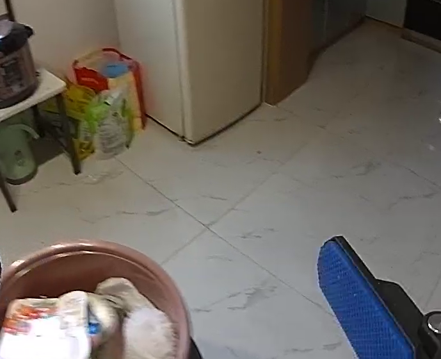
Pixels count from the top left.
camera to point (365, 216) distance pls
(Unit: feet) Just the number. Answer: 5
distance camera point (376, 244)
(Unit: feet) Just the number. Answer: 4
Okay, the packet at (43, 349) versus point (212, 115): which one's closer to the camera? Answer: packet at (43, 349)
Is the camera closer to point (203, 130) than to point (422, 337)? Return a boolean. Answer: false
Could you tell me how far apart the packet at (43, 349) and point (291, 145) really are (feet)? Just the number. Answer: 5
